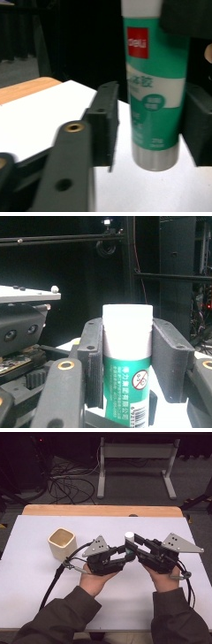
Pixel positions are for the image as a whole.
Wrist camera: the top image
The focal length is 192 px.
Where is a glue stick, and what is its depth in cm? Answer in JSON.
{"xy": [155, 88], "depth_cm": 8.4}
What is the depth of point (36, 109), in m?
0.389
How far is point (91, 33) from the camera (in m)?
1.211
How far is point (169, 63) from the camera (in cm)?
7.9
